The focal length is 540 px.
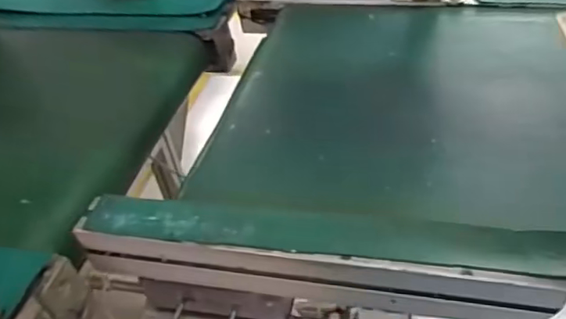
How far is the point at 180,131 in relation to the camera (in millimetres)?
1047

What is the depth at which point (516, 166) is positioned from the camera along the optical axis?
63.0 cm

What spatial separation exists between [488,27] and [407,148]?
0.20m

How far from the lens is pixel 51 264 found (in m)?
0.50

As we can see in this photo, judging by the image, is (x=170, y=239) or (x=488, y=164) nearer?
(x=170, y=239)

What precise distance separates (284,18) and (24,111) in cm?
37.5

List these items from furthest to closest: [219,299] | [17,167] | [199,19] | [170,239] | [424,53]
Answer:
[199,19] > [424,53] > [17,167] > [219,299] > [170,239]

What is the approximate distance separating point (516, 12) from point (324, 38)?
256mm

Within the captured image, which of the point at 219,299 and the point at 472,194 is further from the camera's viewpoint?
the point at 472,194

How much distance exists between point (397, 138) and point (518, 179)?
152mm

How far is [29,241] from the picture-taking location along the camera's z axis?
1.894ft

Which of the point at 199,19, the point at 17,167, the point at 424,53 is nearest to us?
the point at 17,167

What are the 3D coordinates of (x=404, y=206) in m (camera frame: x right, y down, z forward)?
(0.143, 0.055, 0.625)

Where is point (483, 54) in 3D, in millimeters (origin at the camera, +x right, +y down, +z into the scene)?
(259, -136, 665)

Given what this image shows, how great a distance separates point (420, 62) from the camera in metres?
0.68

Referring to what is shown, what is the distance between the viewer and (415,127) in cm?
65.3

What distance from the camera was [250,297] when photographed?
541mm

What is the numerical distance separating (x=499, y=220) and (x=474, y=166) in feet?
0.23

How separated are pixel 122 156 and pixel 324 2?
354 millimetres

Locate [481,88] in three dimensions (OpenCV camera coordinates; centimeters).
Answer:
(25.2, -8.9, 65.4)

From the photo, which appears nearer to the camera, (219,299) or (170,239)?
(170,239)

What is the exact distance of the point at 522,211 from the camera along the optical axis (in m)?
0.61

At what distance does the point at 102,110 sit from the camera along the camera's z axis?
68.6 centimetres
